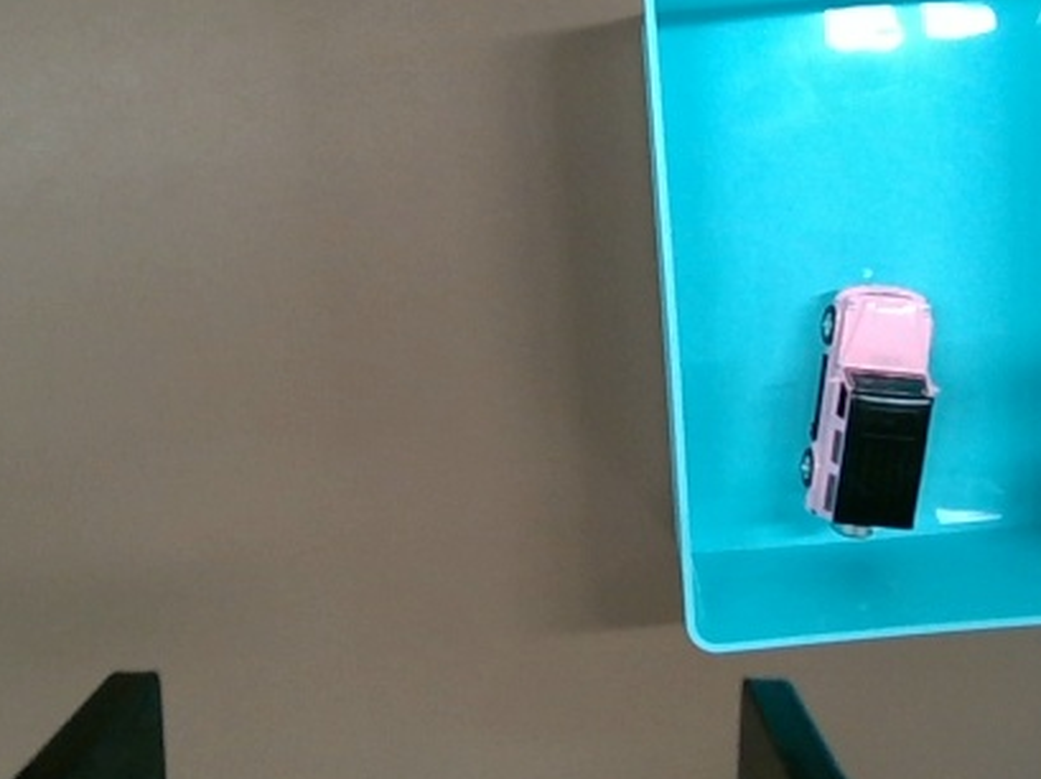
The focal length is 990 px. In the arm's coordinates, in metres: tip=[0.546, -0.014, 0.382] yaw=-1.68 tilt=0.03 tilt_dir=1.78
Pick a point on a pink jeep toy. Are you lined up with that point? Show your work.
Pink jeep toy: at (871, 413)
Where the gripper would land: (518, 364)
Error right in the picture ≈ 0.178 m
Error up in the picture ≈ -0.019 m
Picture right, in the arm's axes = (cos(yaw), sin(yaw)) = (cos(-1.68), sin(-1.68)) = (-0.109, -0.994)
Picture up, in the arm's axes = (-sin(yaw), cos(yaw)) = (0.994, -0.109)
Move = error right * picture right + error up * picture up = 0.178 * (-0.109, -0.994) + (-0.019) * (0.994, -0.109) = (-0.038, -0.175) m
Target = tip + move = (0.546, -0.014) + (-0.038, -0.175) = (0.508, -0.189) m
Distance to move = sqrt((-0.038)^2 + (-0.175)^2) = 0.179 m
Lined up (within 0.02 m)? 0.179 >= 0.02, so no
